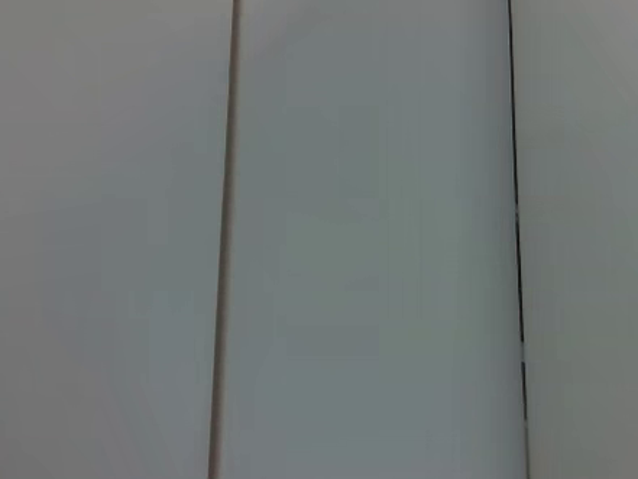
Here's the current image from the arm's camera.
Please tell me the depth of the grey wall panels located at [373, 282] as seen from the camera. 25.3 inches
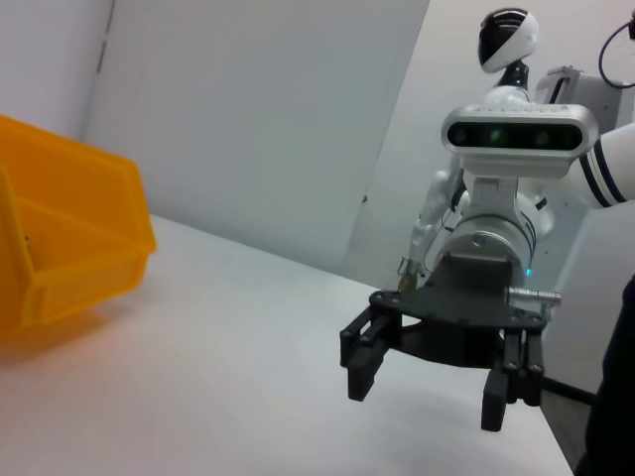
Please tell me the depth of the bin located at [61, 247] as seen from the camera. 19.2 inches
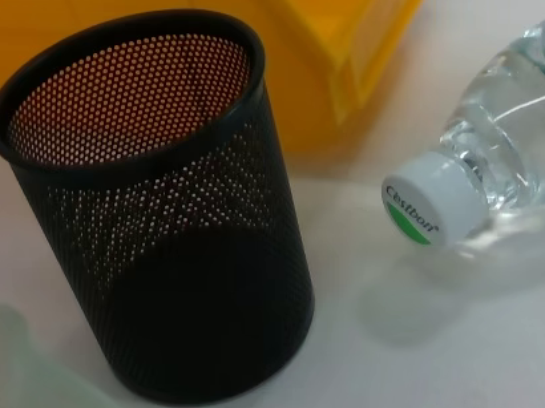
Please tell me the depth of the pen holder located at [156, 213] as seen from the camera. 8.6 inches
